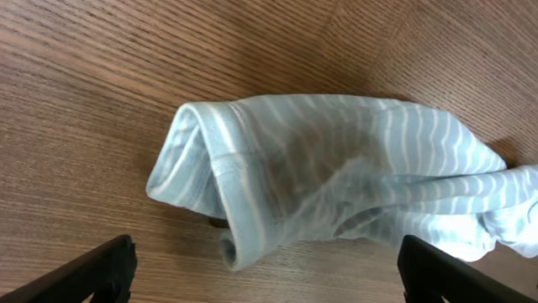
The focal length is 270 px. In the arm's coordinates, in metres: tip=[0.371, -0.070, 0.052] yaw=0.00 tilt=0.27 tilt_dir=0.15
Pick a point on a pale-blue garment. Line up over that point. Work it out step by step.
Pale-blue garment: at (308, 167)
Where the gripper would land: (244, 185)
Gap right in the picture ≈ 0.038 m
Gap up in the picture ≈ 0.000 m
Picture right, in the arm's axes = (cos(yaw), sin(yaw)) = (cos(0.00), sin(0.00)) = (1.000, 0.000)
Picture up, in the arm's axes = (-sin(yaw), cos(yaw)) = (0.000, 1.000)
Move = gap right × picture right + gap up × picture up = 0.038 × (1.000, 0.000) + 0.000 × (0.000, 1.000) = (0.038, 0.000) m
Target = tip + move = (0.371, -0.070) + (0.038, 0.000) = (0.409, -0.070) m
Distance to move = √(0.038² + 0.000²) = 0.038 m
Lined up before the move (within 0.02 m)? 0.038 ≥ 0.02, so no
